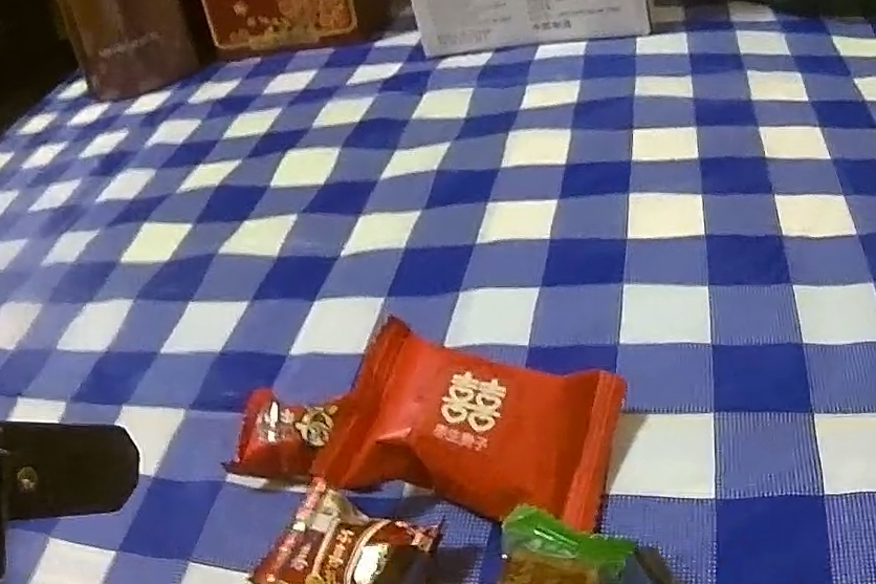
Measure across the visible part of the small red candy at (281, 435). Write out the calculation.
Physical span ≈ 2.3 cm
Edges: (269, 484), (290, 405)
Apparent span = √((290 − 269)² + (484 − 405)²) = 82 px
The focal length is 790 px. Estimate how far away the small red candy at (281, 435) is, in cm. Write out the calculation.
Distance from the camera = focal length × physical span ÷ apparent span = 790 × 2.3 ÷ 82 = 22.2 cm
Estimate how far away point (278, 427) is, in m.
0.21
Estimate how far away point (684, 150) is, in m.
0.30
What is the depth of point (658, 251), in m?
0.26
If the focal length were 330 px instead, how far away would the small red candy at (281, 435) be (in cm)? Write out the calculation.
Distance from the camera = focal length × physical span ÷ apparent span = 330 × 2.3 ÷ 82 = 9.3 cm
